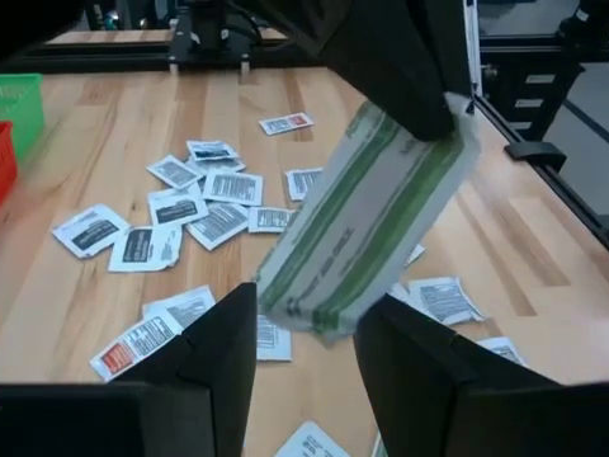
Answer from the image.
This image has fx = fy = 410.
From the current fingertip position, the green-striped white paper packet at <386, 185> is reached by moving 19 mm to the right, 31 mm up and 3 mm forward.
